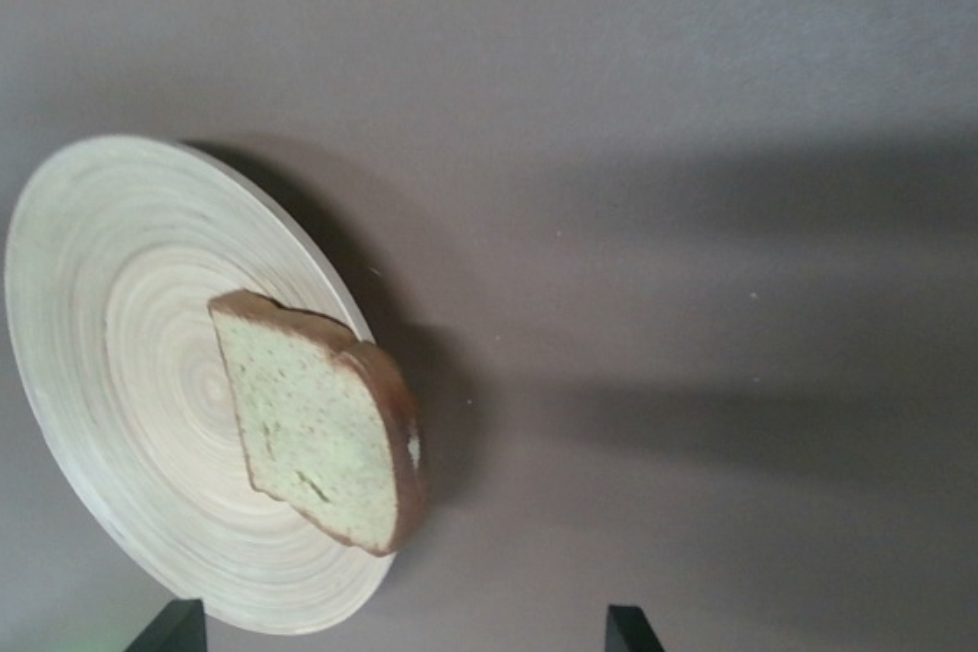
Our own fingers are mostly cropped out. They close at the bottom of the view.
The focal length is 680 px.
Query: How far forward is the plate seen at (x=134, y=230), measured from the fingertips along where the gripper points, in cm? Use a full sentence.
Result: Projected onto the approach axis, the distance from the fingertips to the plate seen at (x=134, y=230) comes to 22.9 cm.
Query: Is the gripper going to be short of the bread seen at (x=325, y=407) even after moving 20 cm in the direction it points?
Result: no
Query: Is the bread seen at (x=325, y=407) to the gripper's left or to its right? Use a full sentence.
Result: In this image, the bread seen at (x=325, y=407) sits on the gripper's left.
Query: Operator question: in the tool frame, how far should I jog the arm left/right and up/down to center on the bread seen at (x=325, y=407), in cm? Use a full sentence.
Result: Move the gripper 4.7 cm to the left and 2.8 cm up.
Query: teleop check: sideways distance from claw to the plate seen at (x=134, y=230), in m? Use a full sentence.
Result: Relative to the jaws, the side-to-side position of the plate seen at (x=134, y=230) is 0.167 m to the left.
